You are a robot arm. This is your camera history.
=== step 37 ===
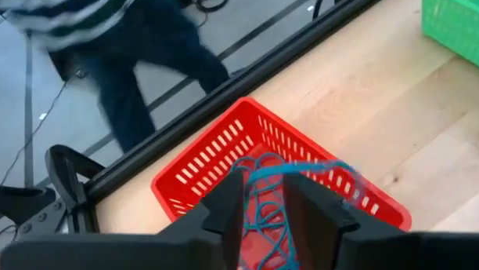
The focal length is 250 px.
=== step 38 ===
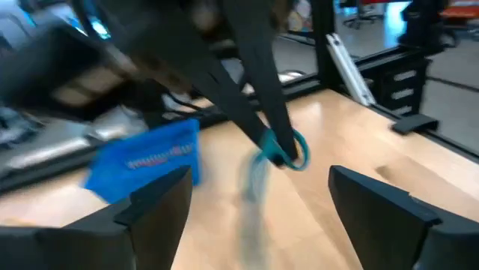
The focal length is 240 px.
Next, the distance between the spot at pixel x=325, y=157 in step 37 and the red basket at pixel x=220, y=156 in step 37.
9.9 centimeters
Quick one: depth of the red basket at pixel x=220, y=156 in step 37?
23.6 centimeters
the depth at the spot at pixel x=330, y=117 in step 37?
25.2 centimeters
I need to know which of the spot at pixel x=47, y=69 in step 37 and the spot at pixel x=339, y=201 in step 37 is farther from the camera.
the spot at pixel x=47, y=69 in step 37
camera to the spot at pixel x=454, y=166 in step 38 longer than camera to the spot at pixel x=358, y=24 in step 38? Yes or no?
no
